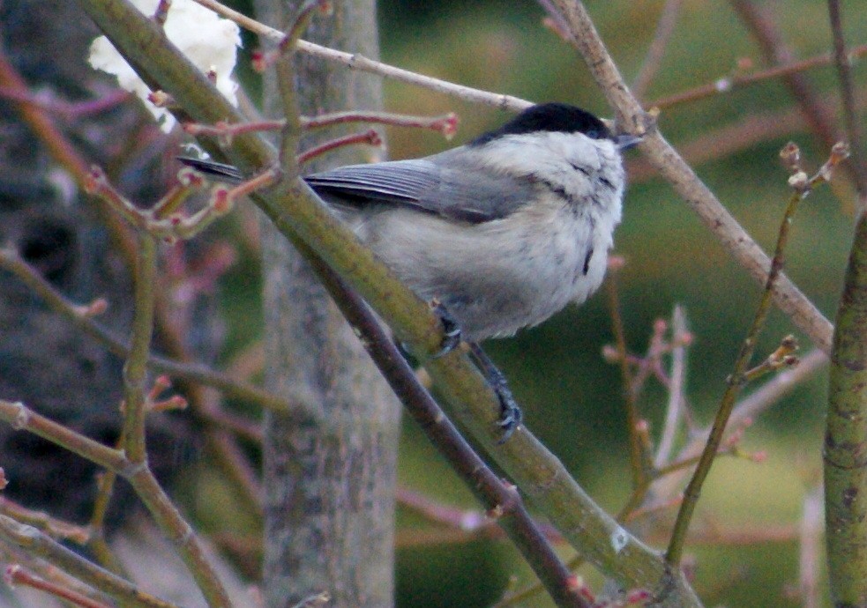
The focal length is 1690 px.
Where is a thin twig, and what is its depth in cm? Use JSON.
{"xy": [743, 359], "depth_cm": 34.6}
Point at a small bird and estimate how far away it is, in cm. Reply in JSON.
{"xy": [491, 216], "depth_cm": 44.1}
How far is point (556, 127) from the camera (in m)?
0.471
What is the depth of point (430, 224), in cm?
44.2
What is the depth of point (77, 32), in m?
0.599
